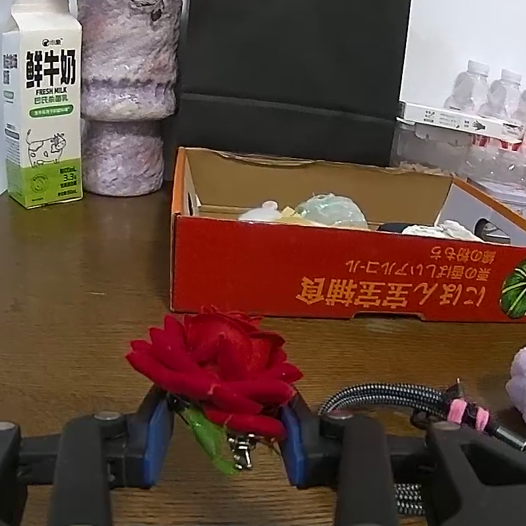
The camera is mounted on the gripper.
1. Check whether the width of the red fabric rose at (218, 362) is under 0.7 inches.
No
